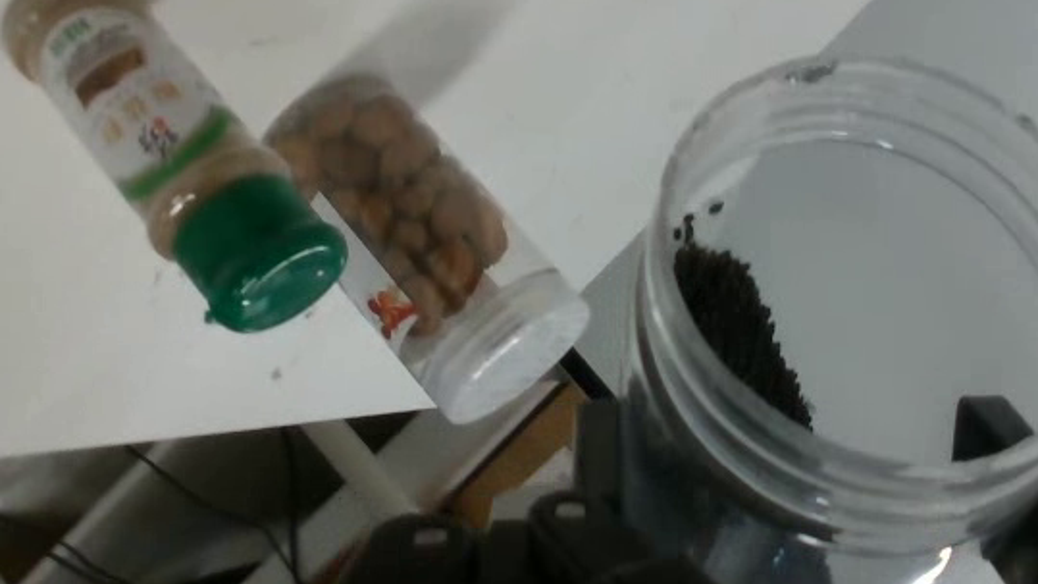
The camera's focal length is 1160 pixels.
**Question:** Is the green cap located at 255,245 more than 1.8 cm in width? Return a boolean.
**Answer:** True

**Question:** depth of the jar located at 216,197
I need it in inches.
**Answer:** 10.9 in.

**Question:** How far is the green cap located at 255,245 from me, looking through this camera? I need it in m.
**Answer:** 0.273 m.

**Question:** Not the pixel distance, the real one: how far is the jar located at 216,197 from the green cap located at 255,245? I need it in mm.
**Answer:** 16 mm.

